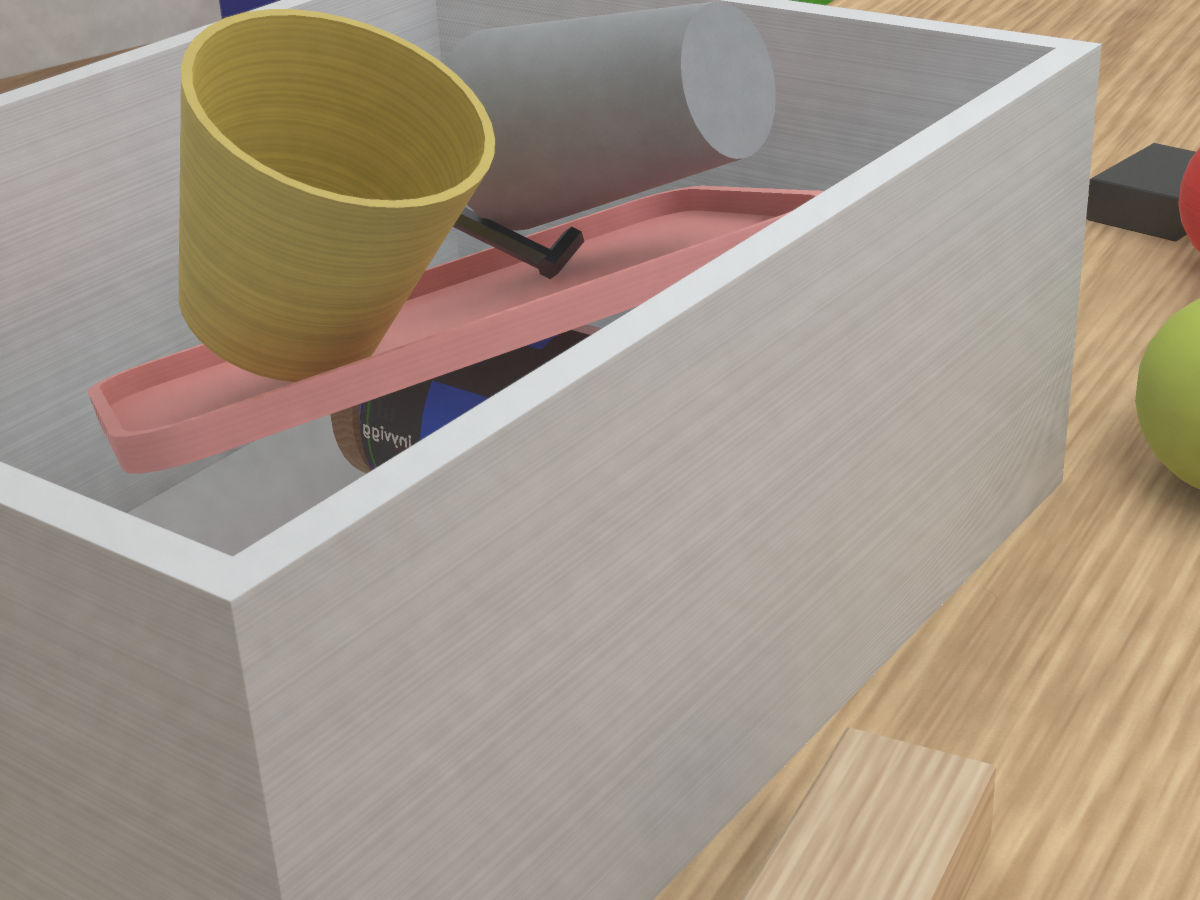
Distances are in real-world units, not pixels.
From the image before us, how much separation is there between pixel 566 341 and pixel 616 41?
11.1cm

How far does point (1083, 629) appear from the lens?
60.5cm

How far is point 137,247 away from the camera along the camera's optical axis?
0.668m

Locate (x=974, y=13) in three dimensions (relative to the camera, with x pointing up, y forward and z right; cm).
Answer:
(30.3, 125.8, 26.0)

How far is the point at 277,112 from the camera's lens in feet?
1.788

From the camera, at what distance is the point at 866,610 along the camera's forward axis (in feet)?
1.871

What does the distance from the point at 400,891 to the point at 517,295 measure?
9.76 inches

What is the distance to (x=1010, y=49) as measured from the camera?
618 millimetres

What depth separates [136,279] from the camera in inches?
26.42

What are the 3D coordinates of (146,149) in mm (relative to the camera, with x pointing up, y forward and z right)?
(109, 659, -165)

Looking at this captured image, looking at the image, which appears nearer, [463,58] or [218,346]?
[218,346]

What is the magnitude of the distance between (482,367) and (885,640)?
16.6 cm

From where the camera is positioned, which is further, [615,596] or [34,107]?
[34,107]

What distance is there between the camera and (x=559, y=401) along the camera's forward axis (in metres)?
0.402

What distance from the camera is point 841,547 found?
21.38 inches

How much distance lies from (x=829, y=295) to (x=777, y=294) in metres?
0.029

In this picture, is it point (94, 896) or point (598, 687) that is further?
point (598, 687)
